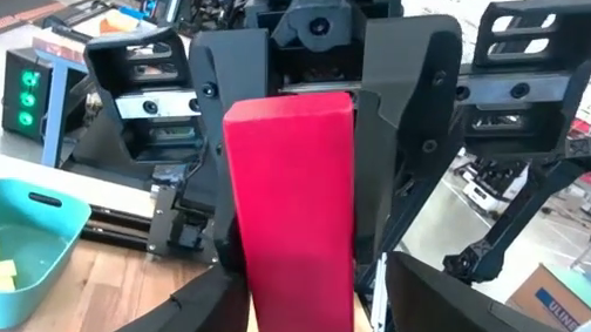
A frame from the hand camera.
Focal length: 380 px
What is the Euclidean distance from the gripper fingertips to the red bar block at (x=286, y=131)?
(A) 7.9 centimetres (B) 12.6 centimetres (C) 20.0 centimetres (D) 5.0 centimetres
D
